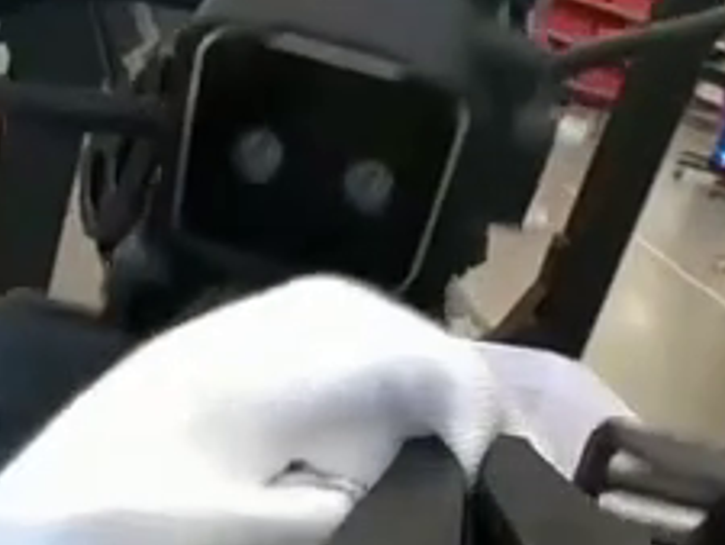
By my estimate, the white garment at (362, 436) is 110 mm from the camera.
The distance separating pixel (594, 201) and the white garment at (362, 436) is roughly 595 mm.
Going straight from pixel (410, 108) to pixel (417, 540) covers 98 mm.
Of pixel (410, 108) and pixel (278, 340), the lower depth value goes to pixel (278, 340).
In camera coordinates, pixel (394, 417) has a depth of 109 mm.
The real-world distance between pixel (394, 417) and pixel (278, 340) is approximately 15 mm.
From the viewpoint of this photo, pixel (417, 540) is 79 mm away.
